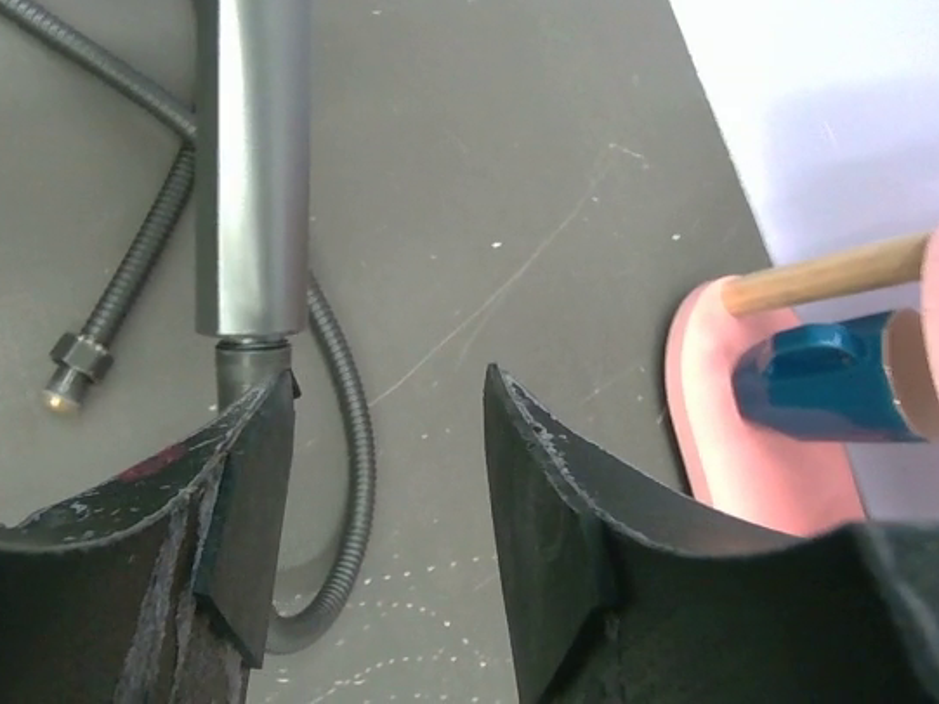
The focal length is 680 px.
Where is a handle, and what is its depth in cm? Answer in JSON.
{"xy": [884, 262], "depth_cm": 41.6}
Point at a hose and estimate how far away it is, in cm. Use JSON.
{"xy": [297, 630], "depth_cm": 32.9}
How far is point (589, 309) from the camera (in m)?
0.48
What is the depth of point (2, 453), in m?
0.28
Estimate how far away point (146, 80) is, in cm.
34.3
